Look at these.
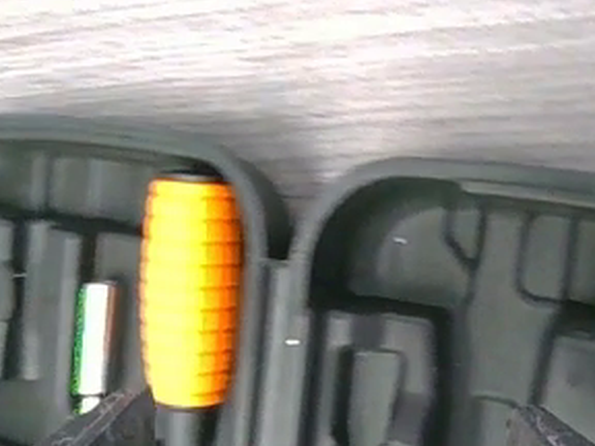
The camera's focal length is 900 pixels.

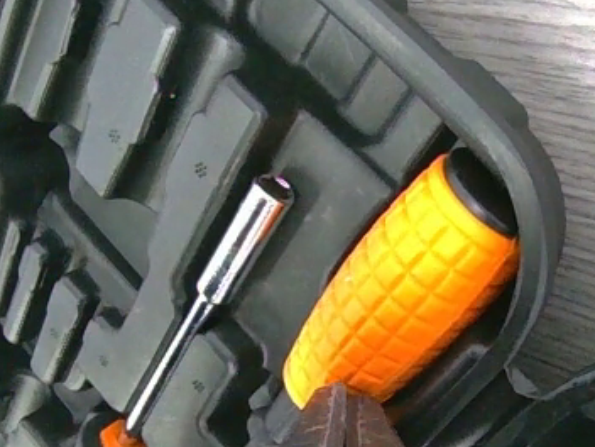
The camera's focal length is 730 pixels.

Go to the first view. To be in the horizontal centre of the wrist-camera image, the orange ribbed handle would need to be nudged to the right.
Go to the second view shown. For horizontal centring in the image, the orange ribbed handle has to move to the left.
